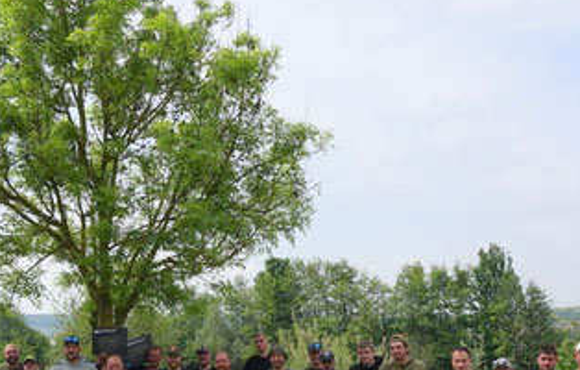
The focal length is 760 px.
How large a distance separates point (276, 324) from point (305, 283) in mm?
4641

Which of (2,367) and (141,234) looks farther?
(141,234)

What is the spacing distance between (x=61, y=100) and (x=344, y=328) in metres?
53.5

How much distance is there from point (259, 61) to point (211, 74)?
32.1 inches

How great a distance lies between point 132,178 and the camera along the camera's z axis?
12.6 m

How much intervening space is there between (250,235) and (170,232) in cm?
142

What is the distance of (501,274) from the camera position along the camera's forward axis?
6810cm

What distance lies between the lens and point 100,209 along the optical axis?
38.7 feet

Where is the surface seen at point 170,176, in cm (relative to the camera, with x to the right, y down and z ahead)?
(-187, -13, 1193)

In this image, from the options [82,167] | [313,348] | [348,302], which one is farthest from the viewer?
[348,302]

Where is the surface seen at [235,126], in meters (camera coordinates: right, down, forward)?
(-0.90, -0.94, 12.52)

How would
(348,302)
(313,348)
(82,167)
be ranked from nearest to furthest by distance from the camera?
(313,348)
(82,167)
(348,302)

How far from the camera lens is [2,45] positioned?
12119mm

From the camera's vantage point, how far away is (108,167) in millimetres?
12709

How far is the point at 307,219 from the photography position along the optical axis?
13.4 meters

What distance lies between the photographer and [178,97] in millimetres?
12724

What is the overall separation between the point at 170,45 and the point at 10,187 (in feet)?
11.2

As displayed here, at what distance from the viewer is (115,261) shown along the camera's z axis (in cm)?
1218

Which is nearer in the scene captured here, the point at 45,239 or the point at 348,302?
the point at 45,239

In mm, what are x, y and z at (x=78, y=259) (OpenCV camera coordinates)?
(-3332, 1175, 11814)

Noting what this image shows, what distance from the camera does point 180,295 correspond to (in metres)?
12.8

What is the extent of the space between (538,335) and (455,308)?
12.6 metres
